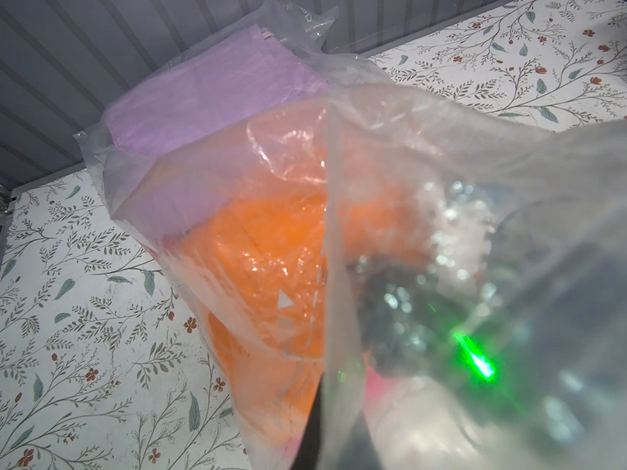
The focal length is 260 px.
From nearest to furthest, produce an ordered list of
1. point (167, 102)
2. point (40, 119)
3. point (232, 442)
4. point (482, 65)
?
point (232, 442) < point (167, 102) < point (482, 65) < point (40, 119)

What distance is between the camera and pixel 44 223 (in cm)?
46.0

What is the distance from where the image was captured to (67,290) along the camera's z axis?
0.399 m

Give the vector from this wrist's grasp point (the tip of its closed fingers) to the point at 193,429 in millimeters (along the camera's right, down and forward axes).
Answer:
(-134, 144, 196)

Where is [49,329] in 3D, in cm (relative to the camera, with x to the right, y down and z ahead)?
(-34.9, 11.8, 37.9)

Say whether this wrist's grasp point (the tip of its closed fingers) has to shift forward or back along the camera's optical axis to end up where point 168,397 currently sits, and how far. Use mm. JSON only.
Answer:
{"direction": "forward", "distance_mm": 215}

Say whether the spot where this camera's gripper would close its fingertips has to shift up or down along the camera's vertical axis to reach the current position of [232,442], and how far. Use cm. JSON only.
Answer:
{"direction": "down", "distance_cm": 15.0}

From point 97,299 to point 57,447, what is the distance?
0.154m

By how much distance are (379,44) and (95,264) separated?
0.605 meters

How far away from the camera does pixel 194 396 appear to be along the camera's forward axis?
304mm

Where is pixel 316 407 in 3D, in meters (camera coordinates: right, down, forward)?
(0.001, 0.046, 0.075)

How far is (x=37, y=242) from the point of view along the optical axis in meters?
0.448

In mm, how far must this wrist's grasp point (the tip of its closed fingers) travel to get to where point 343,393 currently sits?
15

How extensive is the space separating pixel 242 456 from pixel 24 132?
0.577 m

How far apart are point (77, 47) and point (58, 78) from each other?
0.193ft

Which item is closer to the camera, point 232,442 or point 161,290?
point 232,442

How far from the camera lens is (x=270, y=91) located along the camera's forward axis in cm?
32.7

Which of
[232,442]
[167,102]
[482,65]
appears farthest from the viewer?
[482,65]

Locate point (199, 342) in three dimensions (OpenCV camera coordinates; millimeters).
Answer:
(-136, 121, 329)

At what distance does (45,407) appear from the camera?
336 millimetres

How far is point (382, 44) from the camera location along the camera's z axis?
1.672 ft

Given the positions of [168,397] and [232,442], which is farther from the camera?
[168,397]

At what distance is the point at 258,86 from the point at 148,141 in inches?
5.72

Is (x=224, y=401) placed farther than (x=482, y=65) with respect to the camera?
No

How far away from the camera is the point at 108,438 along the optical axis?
0.307 metres

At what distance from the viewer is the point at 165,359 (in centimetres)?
32.9

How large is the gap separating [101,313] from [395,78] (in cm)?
54.8
